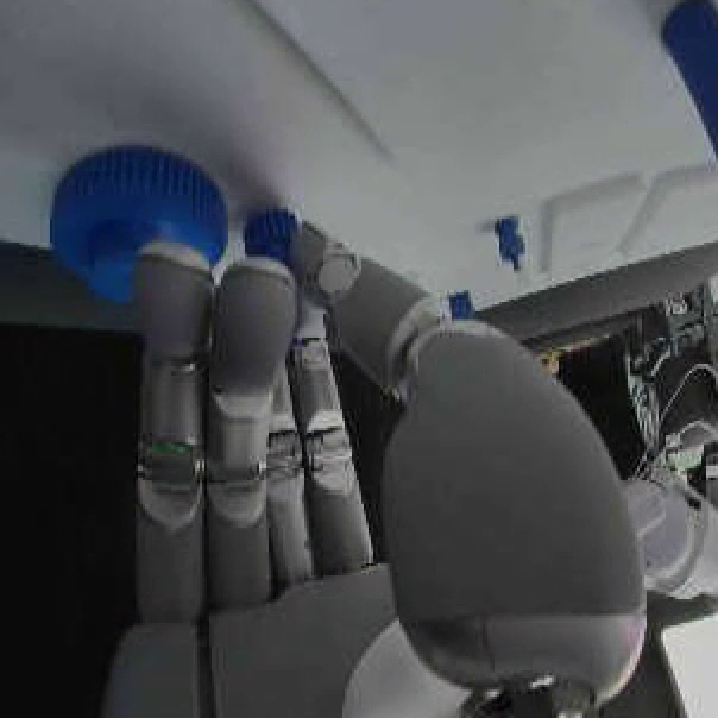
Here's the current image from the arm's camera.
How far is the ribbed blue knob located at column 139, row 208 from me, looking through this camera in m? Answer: 0.08 m
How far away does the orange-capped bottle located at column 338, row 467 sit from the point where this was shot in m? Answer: I don't see an orange-capped bottle.
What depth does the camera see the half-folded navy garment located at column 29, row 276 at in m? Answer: I don't see any half-folded navy garment in this image.
